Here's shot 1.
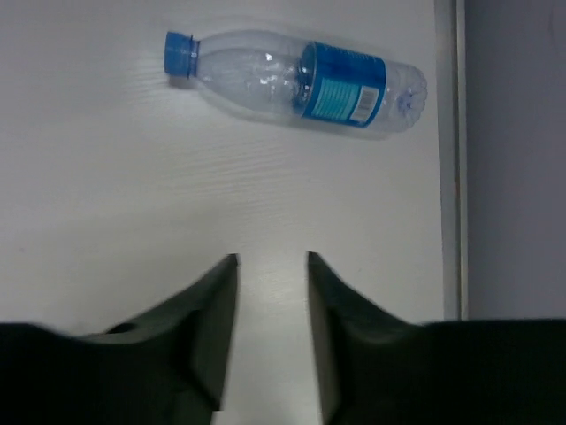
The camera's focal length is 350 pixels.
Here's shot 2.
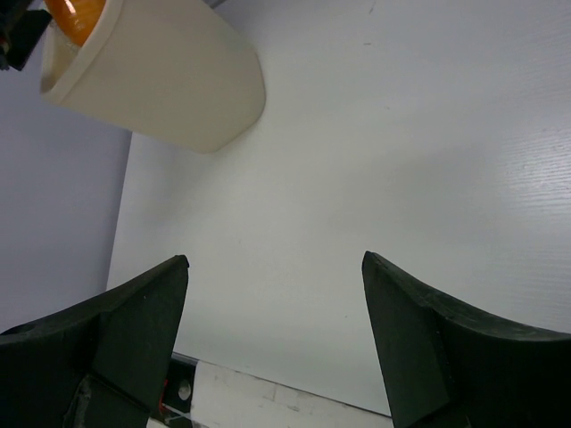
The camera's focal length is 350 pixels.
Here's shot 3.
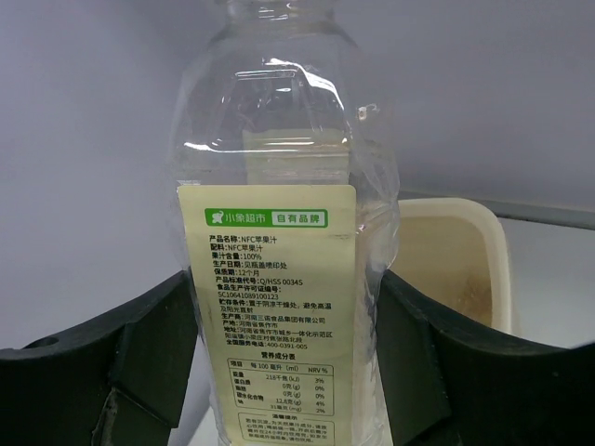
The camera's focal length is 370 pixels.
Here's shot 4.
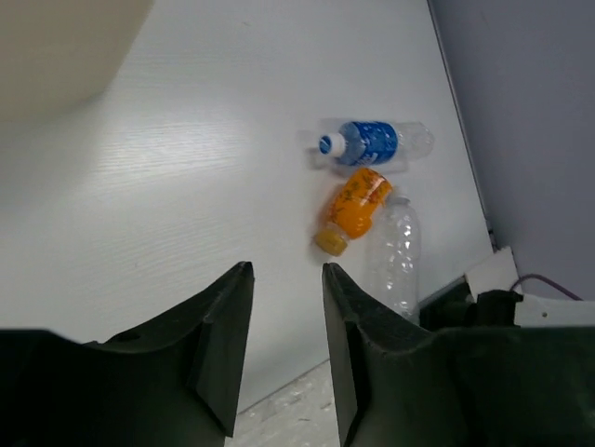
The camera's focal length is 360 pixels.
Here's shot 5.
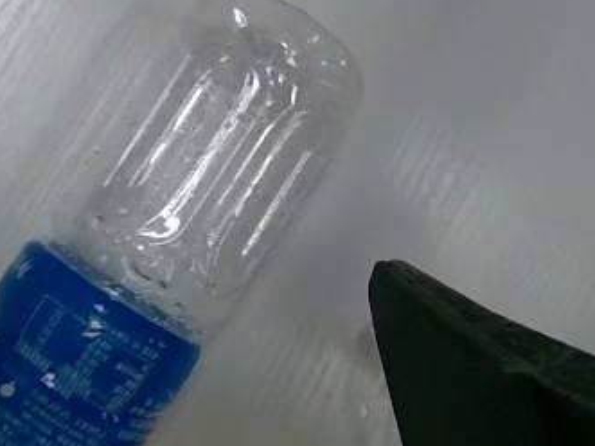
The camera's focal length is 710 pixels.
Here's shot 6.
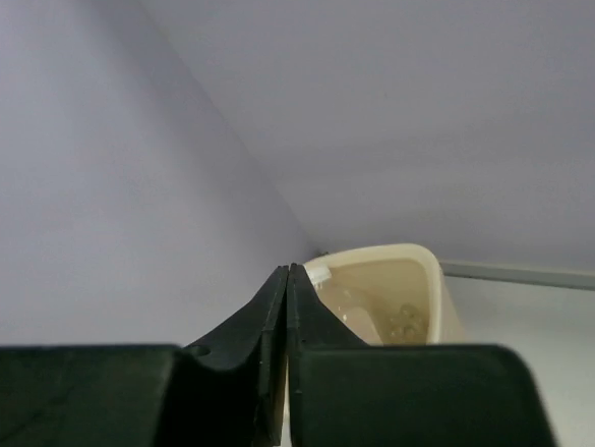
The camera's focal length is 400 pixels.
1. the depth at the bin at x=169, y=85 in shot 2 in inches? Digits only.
17.5
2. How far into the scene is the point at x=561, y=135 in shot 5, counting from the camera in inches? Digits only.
11.4
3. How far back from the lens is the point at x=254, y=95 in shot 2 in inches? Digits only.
21.6
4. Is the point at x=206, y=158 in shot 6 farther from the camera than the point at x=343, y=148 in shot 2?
yes
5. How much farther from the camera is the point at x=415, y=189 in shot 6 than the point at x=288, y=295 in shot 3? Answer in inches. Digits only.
21.8
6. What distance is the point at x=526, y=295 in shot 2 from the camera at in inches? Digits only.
12.1
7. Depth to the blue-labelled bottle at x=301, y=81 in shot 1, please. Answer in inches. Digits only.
11.9
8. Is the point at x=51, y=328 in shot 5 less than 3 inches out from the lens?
no
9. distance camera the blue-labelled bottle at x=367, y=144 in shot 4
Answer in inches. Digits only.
20.1
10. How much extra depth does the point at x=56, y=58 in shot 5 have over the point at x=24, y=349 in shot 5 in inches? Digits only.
2.0
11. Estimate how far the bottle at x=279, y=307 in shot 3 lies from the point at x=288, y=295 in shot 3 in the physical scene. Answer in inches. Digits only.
0.2
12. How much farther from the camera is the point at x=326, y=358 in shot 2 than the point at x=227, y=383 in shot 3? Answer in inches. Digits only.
11.2
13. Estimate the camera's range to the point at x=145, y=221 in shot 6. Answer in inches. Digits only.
26.7
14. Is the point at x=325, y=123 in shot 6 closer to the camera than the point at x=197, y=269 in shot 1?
no
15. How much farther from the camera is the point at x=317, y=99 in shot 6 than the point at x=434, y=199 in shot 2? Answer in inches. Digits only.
10.2
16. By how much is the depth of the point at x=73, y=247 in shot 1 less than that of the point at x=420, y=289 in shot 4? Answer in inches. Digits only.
11.6
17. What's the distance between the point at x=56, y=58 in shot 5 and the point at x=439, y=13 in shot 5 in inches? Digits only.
5.6
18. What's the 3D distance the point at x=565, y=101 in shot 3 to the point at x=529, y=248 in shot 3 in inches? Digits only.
8.5
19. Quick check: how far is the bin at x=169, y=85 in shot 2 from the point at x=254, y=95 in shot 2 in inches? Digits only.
5.7
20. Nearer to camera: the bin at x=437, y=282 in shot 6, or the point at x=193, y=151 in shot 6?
bin at x=437, y=282 in shot 6
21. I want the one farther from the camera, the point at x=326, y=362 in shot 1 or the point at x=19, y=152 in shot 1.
point at x=19, y=152 in shot 1
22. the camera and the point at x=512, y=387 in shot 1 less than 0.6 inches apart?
no
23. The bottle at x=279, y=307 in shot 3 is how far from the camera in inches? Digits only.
4.6
